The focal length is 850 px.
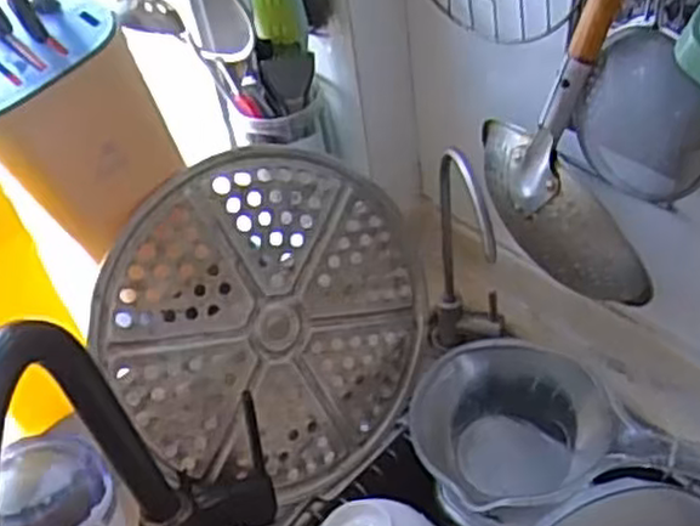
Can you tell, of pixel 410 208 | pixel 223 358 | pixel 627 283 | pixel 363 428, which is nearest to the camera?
pixel 627 283

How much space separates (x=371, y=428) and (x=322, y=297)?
0.128 m

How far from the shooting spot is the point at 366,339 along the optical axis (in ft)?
2.433

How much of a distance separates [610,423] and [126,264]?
39.9cm

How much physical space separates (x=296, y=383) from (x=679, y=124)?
0.364 m

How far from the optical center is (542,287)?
79.4 cm

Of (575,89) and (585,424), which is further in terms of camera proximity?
(585,424)

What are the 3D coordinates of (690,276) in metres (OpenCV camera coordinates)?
(0.268, 0.010, 0.649)

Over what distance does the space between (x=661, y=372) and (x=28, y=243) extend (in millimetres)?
505

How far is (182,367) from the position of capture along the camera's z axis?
660 millimetres

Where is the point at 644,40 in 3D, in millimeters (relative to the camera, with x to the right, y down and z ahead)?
(185, -139, 520)

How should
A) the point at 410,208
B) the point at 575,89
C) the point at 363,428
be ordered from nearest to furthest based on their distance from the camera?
1. the point at 575,89
2. the point at 363,428
3. the point at 410,208

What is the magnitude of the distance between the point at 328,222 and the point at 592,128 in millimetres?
235

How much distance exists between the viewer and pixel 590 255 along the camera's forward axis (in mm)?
596

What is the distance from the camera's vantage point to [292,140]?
74.7cm

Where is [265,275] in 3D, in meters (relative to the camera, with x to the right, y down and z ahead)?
(-0.067, 0.010, 0.691)

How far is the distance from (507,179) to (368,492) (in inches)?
11.59

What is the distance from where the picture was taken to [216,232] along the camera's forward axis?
66.9 centimetres

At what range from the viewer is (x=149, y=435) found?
652 millimetres

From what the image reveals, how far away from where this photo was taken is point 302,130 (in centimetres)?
74.8

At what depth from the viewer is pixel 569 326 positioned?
778 millimetres

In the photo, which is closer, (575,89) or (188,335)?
(575,89)

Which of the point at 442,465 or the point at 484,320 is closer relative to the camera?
the point at 442,465
